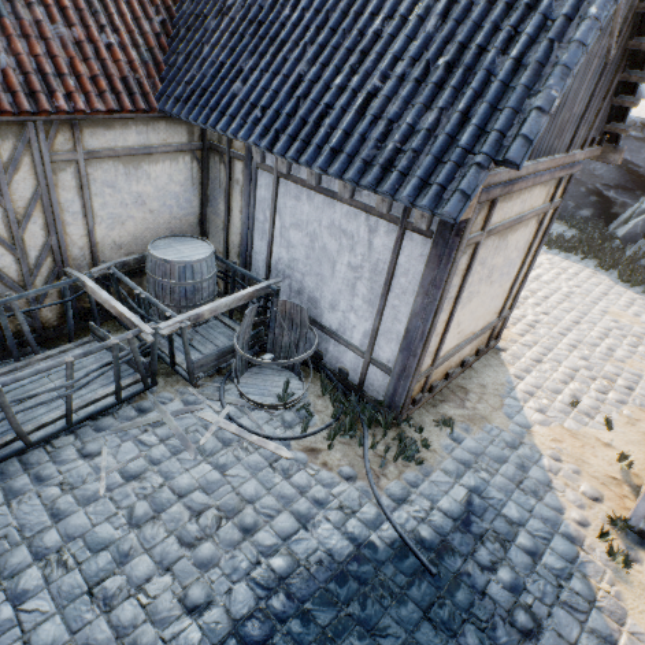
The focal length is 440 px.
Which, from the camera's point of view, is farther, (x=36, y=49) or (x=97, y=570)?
(x=36, y=49)

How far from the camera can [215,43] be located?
538cm

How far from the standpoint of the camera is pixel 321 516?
4.39 meters

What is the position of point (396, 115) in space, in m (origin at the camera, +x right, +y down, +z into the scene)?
(0.62, -1.77, 3.84)

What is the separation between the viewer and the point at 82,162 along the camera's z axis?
17.1 feet

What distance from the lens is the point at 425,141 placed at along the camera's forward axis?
364 cm

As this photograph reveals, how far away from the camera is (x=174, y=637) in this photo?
3302mm

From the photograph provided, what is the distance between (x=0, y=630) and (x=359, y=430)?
3851 mm

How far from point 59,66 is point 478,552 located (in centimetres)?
684

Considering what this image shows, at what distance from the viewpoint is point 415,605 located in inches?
151

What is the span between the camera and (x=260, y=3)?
5207mm

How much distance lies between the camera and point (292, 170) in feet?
18.2

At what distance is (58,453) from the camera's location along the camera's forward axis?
446cm

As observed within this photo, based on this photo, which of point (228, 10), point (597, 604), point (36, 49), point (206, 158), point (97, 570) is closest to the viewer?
point (97, 570)

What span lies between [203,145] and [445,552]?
19.7ft

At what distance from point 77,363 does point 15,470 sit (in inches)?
62.5

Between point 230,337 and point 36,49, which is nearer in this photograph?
point 36,49

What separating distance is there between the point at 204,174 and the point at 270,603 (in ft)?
18.6

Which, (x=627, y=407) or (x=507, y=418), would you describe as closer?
(x=507, y=418)

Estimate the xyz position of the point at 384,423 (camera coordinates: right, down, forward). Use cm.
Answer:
(75, 127, 552)

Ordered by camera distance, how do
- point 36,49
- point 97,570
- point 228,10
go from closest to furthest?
point 97,570 → point 36,49 → point 228,10

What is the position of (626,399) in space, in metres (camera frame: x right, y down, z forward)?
(4.53, 1.16, 6.92)

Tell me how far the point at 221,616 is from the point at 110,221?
195 inches
